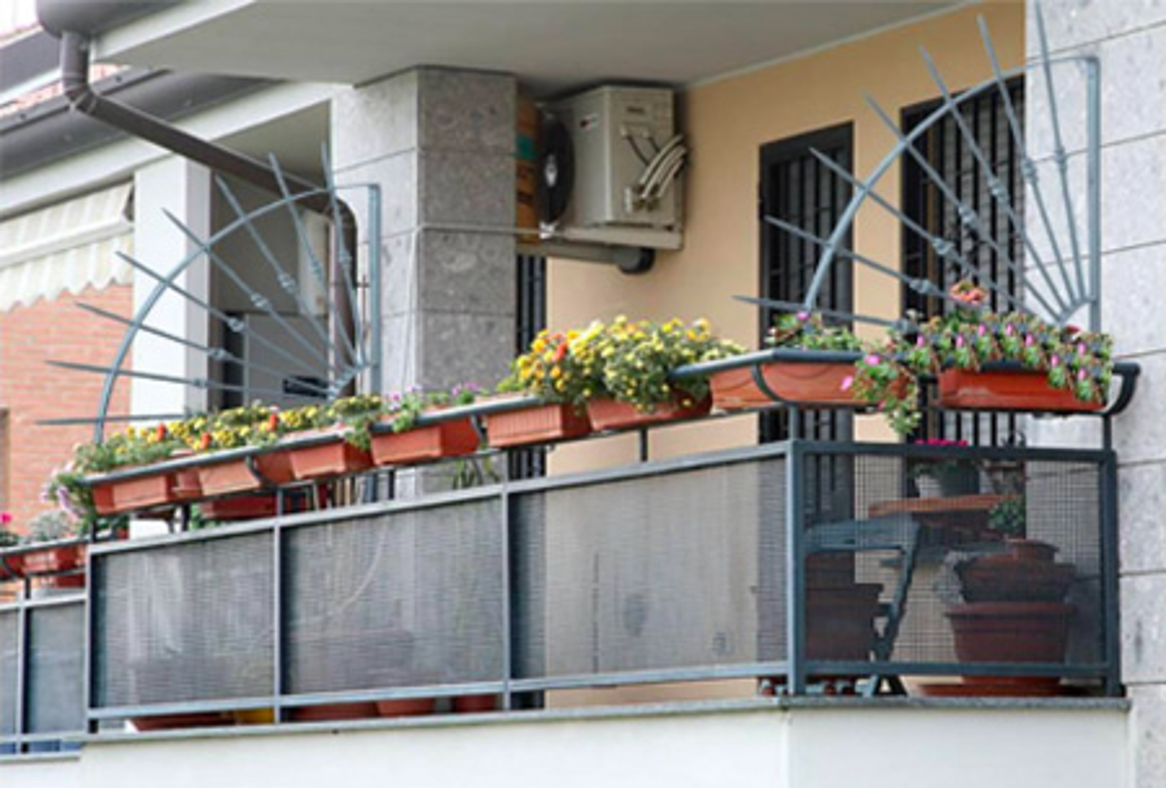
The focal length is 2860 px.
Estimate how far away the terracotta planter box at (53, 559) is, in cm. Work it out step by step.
Endpoints: (23, 564), (84, 556)
Real span ≈ 33.8 cm
Span in pixels = sqrt((84 - 23)^2 + (564 - 556)^2) = 62 px
Distance = focal length * real span / span in pixels = 2860 * 33.8 / 62 = 1559.2 cm
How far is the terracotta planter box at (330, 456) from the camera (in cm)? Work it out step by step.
Endpoints: (289, 462), (370, 453)
Real span ≈ 35.4 cm
Span in pixels = sqrt((370 - 289)^2 + (462 - 453)^2) = 81 px
Distance = focal length * real span / span in pixels = 2860 * 35.4 / 81 = 1249.9 cm
